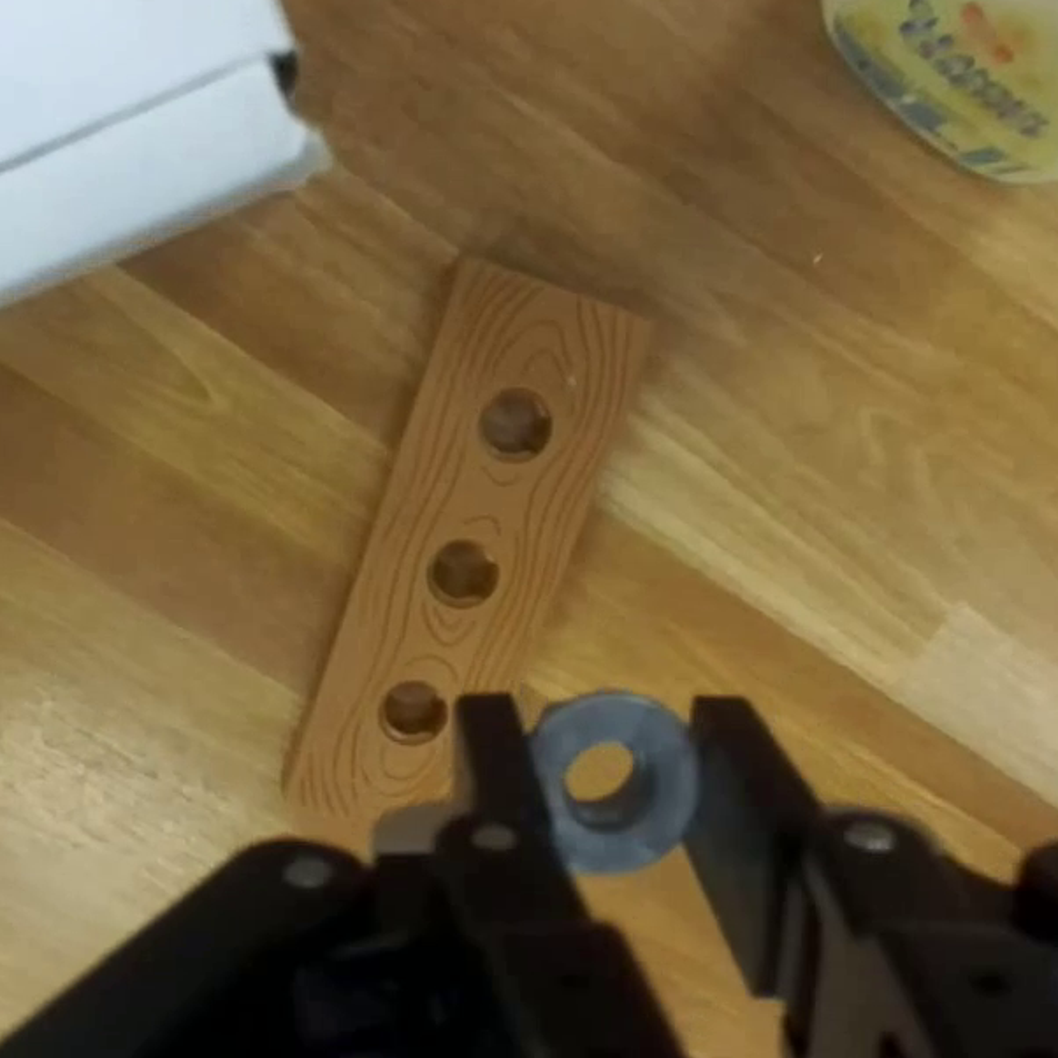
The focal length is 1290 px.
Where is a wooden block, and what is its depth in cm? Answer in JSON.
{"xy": [540, 354], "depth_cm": 24.2}
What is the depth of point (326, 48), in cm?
23.2
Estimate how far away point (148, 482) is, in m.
0.252
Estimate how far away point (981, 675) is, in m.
0.281
